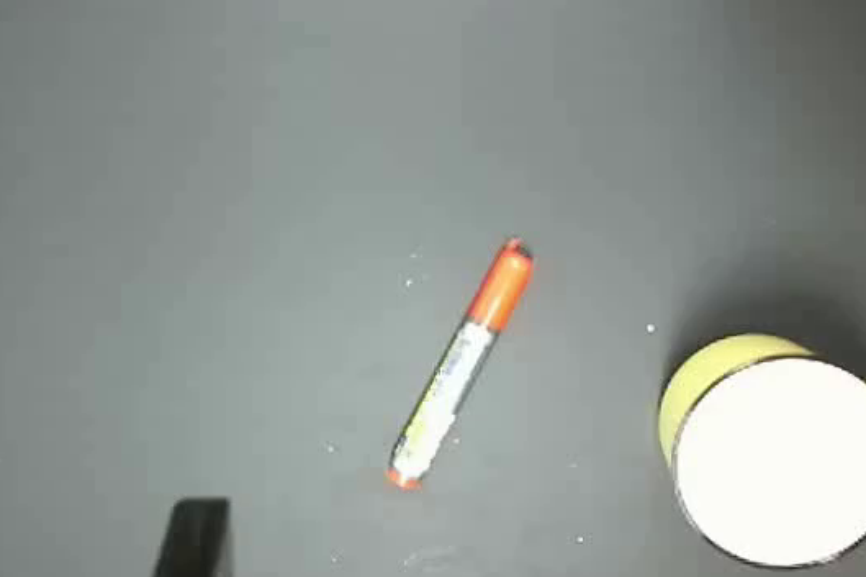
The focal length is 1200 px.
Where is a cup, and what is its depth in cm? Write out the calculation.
Position in the image: (784, 436)
Edges: (763, 565), (821, 361)
Size in pixels = sqrt((821 - 763)**2 + (565 - 361)**2) = 212 px
True size ~ 9.1 cm
Depth = focal length * true size / size in pixels = 1200 * 9.1 / 212 = 51.5 cm
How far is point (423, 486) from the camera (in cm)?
63.1
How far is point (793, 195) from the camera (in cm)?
57.7
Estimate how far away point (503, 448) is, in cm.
62.1
